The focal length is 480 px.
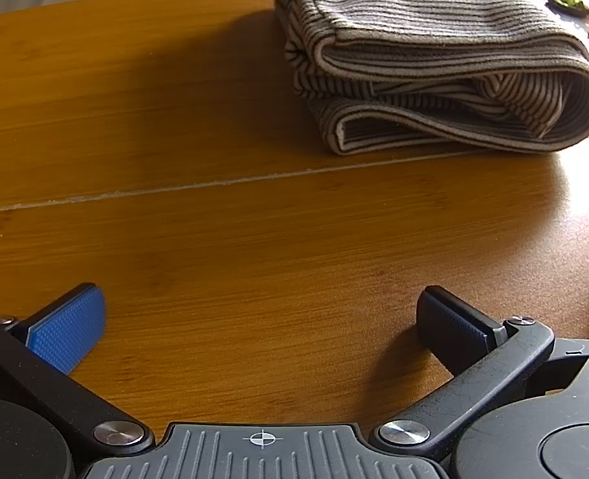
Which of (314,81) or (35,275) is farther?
(314,81)

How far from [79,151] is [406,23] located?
162 millimetres

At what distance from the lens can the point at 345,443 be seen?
65mm

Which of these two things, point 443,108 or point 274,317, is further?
point 443,108

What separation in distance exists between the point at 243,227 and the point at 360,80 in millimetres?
78

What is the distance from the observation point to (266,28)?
314 mm

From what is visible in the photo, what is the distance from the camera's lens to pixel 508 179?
21.5cm

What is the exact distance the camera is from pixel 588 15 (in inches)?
73.62

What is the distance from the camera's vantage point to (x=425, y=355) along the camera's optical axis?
0.151 meters

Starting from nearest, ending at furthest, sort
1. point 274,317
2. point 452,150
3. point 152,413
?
point 152,413 < point 274,317 < point 452,150

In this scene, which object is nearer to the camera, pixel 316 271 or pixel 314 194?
pixel 316 271

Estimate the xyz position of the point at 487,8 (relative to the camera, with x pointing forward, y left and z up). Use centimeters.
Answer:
(20.7, -9.8, 11.0)

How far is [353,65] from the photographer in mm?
187

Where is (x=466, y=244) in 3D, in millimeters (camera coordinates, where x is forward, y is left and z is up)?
(186, -69, -3)

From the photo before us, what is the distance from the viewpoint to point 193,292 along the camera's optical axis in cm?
16.4

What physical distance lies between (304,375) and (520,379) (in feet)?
0.246

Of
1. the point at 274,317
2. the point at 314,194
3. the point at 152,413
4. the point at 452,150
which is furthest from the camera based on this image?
the point at 452,150

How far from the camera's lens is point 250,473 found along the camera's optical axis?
5.8cm

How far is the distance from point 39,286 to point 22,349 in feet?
0.274

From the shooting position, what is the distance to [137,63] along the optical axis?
27.3cm

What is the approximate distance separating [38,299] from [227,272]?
2.72 inches

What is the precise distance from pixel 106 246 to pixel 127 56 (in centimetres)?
16.2

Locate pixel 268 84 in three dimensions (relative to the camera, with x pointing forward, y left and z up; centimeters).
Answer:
(26.0, 1.4, 8.6)
